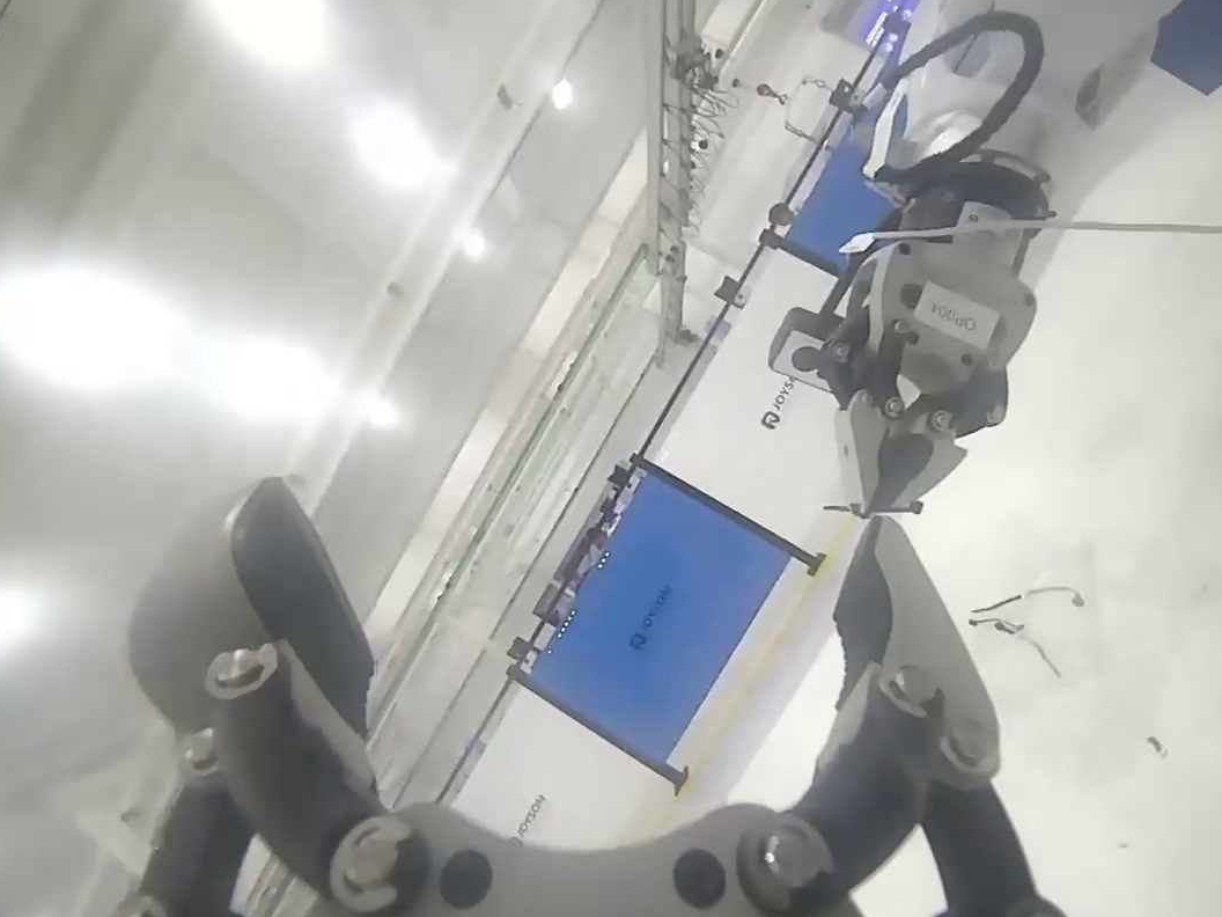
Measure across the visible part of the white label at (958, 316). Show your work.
True span ≈ 3.5 cm
Endpoints: (920, 299), (991, 331)
Apparent span = √((991 − 920)² + (331 − 299)²) = 78 px
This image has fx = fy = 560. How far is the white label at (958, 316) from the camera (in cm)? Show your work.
Depth = focal length × true span ÷ apparent span = 560 × 3.5 ÷ 78 = 25.1 cm
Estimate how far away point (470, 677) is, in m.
5.780
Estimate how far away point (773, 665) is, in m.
2.778
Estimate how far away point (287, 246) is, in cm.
349.8
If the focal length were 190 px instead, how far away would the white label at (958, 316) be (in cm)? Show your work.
Depth = focal length × true span ÷ apparent span = 190 × 3.5 ÷ 78 = 8.5 cm
